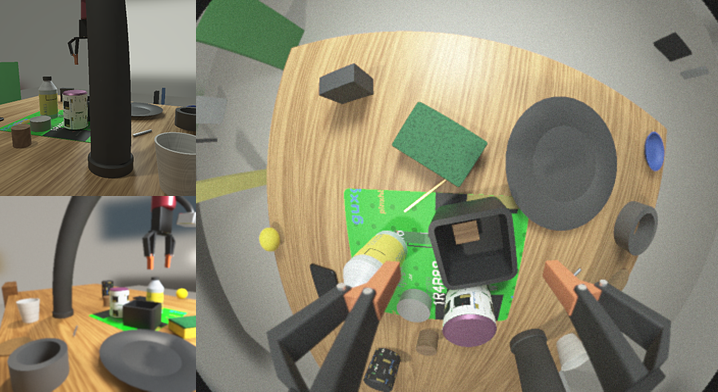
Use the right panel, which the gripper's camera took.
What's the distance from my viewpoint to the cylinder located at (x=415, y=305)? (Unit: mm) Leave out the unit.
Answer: 301
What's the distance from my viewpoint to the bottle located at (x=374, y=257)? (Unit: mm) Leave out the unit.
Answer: 221
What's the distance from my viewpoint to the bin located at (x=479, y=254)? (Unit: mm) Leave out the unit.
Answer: 306
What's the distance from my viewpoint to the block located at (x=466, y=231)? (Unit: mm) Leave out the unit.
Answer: 279
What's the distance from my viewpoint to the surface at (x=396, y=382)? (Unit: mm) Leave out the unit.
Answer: 424
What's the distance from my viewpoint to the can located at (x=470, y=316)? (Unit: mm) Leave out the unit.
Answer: 210
